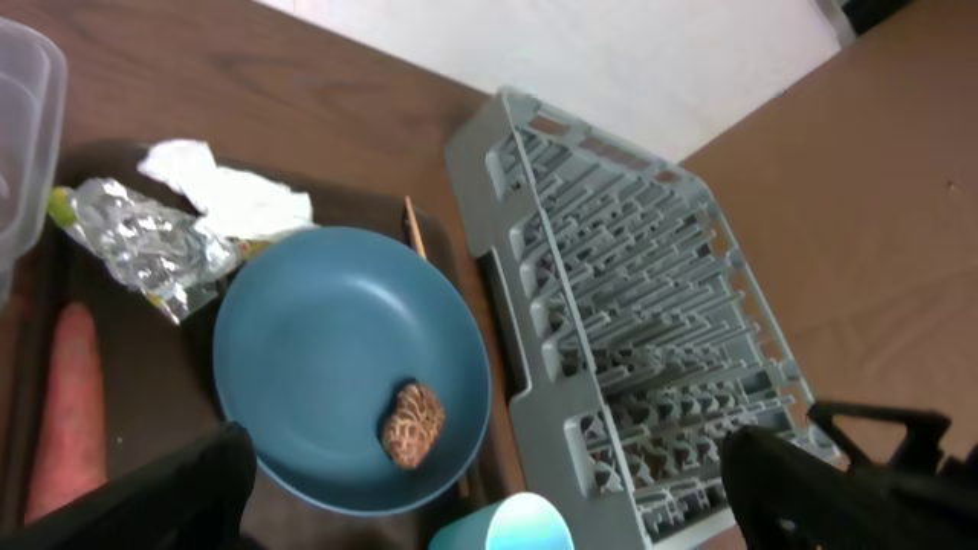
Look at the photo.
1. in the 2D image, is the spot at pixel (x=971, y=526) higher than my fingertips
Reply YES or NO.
NO.
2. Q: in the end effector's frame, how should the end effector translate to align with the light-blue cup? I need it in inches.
0.8 to the right, 9.0 down
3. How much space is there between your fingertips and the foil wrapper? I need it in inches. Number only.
11.8
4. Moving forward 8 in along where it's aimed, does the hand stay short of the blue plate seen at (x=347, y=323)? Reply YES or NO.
YES.
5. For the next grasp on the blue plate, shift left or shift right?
left
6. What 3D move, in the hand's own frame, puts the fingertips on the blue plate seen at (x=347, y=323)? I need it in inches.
4.5 to the left, 5.2 down, 10.3 forward
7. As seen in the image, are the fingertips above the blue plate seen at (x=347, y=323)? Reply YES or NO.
NO.
